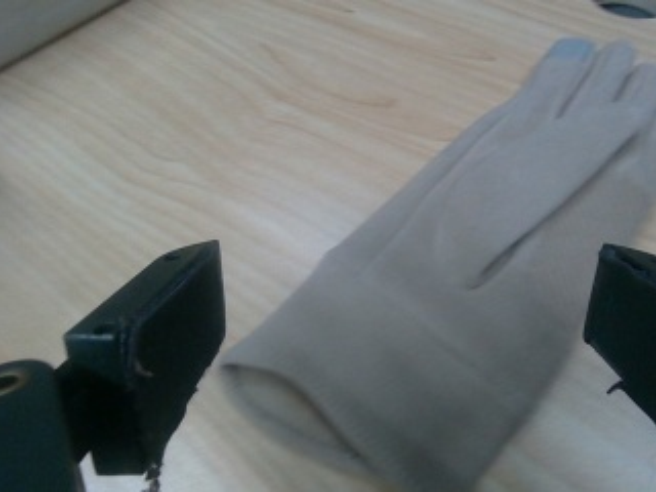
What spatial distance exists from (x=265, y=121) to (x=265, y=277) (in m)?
0.09

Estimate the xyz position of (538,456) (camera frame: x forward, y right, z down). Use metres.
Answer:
(0.133, 0.065, 0.065)

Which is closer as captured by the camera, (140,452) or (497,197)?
(140,452)

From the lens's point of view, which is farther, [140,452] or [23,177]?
[23,177]

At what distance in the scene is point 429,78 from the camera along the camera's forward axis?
239 millimetres

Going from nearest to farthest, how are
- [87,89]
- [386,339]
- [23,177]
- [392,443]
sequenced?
1. [392,443]
2. [386,339]
3. [23,177]
4. [87,89]

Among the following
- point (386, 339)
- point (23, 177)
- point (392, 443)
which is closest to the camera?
point (392, 443)

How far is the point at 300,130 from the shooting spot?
22.7cm

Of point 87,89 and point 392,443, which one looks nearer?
point 392,443

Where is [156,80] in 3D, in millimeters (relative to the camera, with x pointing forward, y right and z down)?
(264, -98, -95)

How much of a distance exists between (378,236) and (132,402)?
0.433 feet

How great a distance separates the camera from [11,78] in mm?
279

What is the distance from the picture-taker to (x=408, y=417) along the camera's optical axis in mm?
139

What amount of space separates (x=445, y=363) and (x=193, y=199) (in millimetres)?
133

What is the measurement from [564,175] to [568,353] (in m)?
0.07

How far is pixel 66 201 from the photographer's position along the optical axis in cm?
21.8

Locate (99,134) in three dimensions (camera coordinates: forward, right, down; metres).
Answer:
(0.242, -0.120, -0.059)

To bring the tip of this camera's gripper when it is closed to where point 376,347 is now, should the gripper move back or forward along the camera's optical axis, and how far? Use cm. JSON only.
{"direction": "forward", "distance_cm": 4.7}

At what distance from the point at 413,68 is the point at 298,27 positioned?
8.3 cm

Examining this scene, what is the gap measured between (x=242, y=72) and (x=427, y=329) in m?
0.18

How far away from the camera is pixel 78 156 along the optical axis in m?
0.23

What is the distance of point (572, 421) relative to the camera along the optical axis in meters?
0.14

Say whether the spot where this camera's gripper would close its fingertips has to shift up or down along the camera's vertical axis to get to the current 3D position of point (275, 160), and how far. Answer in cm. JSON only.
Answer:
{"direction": "up", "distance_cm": 4.7}

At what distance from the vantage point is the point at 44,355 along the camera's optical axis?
174 mm

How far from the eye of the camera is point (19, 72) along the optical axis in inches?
11.10

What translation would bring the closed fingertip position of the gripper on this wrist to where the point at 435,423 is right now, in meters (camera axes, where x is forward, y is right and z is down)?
(0.027, 0.017, 0.050)

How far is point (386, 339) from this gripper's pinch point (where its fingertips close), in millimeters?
56
